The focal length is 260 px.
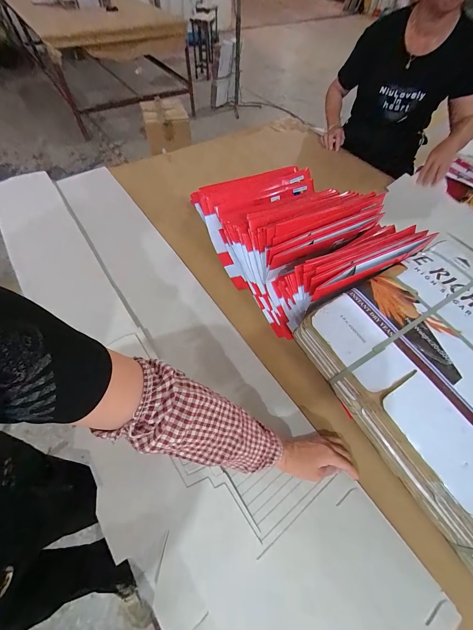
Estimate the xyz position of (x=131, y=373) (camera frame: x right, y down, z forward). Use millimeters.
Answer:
(-112, 62, 273)

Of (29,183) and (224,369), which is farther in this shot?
(29,183)

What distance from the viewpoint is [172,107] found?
6.576 feet

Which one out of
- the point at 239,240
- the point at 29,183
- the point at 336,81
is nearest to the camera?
the point at 239,240

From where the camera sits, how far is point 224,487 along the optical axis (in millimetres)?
439

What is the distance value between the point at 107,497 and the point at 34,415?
0.301m

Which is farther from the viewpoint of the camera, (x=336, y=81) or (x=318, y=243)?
(x=336, y=81)

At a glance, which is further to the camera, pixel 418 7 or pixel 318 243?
pixel 418 7

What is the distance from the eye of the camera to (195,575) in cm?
38.7

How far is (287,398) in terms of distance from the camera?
1.768ft

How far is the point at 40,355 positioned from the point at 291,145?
138.9 centimetres

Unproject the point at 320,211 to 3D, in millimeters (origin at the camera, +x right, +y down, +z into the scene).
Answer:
(194, -240, 594)

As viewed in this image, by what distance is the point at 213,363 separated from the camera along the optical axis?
1.880 ft

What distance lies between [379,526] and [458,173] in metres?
2.089

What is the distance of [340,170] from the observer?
4.040ft

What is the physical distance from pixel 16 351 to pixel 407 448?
50.6 cm

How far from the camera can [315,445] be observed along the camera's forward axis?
43.9cm

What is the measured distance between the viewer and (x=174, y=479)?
1.437 ft

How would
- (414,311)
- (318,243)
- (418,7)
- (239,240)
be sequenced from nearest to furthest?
(414,311), (318,243), (239,240), (418,7)

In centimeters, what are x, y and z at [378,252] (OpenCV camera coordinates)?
(31.0, -13.7, 56.0)

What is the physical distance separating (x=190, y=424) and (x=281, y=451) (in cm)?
18.4

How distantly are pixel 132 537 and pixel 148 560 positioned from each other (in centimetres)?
4.1

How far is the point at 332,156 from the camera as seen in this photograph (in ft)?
3.894
